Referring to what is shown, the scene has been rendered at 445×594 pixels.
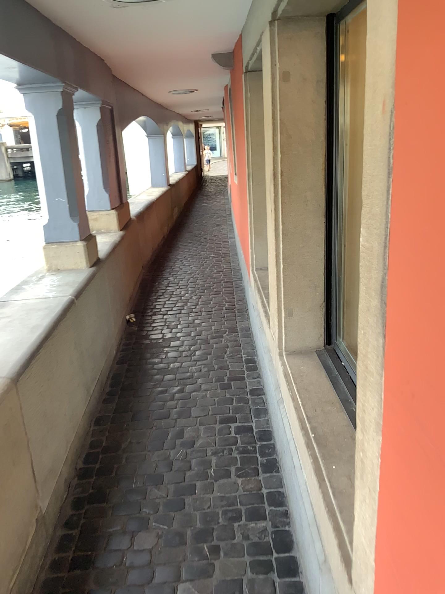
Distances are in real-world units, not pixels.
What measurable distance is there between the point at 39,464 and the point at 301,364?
1.13m

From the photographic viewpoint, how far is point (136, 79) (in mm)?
4977

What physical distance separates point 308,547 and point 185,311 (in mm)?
2913

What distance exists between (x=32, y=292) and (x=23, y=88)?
119 centimetres

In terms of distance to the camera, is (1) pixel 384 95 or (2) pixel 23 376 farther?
(2) pixel 23 376

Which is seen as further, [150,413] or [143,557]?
[150,413]

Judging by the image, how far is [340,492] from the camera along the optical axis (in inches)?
54.2

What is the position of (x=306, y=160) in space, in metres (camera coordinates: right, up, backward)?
(0.34, 0.53, -2.00)

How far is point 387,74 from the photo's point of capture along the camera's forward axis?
2.23 feet

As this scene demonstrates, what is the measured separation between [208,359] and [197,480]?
1254mm

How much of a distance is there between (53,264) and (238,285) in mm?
2174

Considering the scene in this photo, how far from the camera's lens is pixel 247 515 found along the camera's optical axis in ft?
6.55

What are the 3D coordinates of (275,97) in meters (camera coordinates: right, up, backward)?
(0.22, 0.76, -1.96)

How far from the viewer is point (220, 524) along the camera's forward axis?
1961 mm

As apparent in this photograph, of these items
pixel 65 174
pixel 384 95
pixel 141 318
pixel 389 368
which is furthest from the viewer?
pixel 141 318

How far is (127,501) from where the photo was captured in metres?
2.12

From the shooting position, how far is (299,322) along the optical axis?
220cm

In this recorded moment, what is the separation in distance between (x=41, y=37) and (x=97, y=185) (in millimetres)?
2153

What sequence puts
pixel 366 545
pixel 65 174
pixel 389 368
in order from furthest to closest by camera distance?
pixel 65 174
pixel 366 545
pixel 389 368

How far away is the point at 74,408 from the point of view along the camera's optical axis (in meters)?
2.46

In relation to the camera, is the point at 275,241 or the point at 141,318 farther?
the point at 141,318

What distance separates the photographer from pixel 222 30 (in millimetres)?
3121

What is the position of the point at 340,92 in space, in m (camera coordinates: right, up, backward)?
(0.46, 0.76, -1.91)
